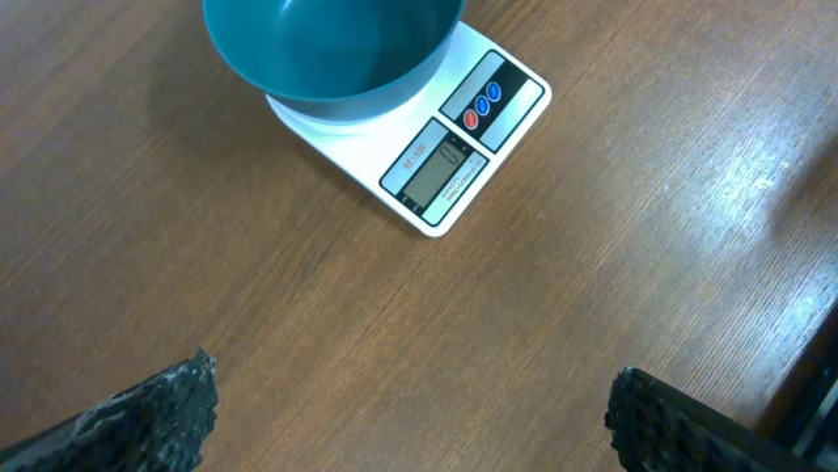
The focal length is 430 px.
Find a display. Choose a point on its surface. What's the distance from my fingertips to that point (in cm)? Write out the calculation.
Where the fingertips would meet: at (415, 387), depth: about 9.5 cm
Display: at (447, 159), depth: about 32.2 cm
Forward = object depth - fingertip depth = 32.2 - 9.5 = 22.7 cm
Right of the fingertips: about 2.2 cm
Down from the fingertips: about -9.2 cm
Total distance = sqrt(forward^2 + right^2 + down^2) = sqrt(22.7^2 + 2.2^2 + (-9.2)^2) = 24.6 cm
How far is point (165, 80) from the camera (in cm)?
37.7
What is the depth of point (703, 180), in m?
0.32
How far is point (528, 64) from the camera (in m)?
0.35
